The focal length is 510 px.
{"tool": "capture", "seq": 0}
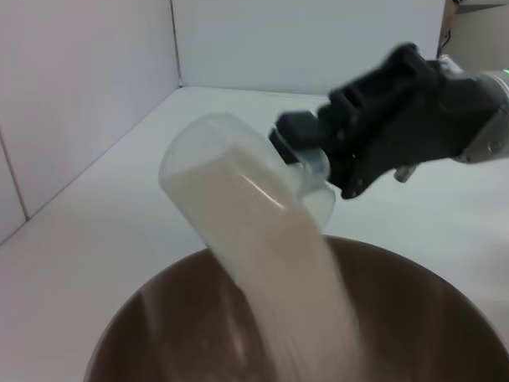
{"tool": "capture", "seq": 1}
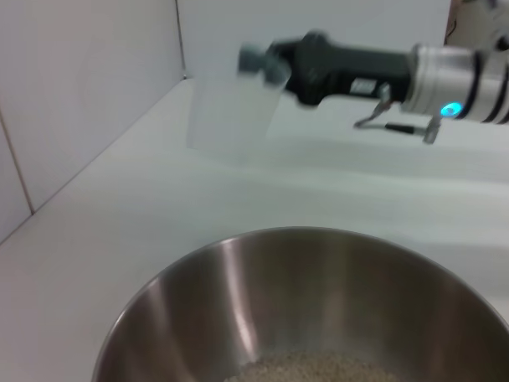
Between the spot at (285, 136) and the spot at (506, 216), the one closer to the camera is the spot at (506, 216).
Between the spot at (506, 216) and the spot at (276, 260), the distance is 26.7 centimetres.
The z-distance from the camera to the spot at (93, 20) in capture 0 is 60.0 centimetres.
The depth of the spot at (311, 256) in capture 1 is 36.4 centimetres.
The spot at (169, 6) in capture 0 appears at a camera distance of 78.5 centimetres.
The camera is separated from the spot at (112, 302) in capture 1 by 42.6 centimetres.
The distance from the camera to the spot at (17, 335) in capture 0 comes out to 40.4 centimetres.
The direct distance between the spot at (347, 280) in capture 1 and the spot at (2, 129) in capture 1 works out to 34.3 centimetres.
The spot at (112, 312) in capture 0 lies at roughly 42.2 centimetres from the camera.
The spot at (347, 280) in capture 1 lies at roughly 36.2 centimetres from the camera.
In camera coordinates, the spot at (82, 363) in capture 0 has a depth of 37.9 centimetres.
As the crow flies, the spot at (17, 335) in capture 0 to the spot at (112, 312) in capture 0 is 7.3 centimetres.
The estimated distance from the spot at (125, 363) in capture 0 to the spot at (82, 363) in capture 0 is 10.3 centimetres.
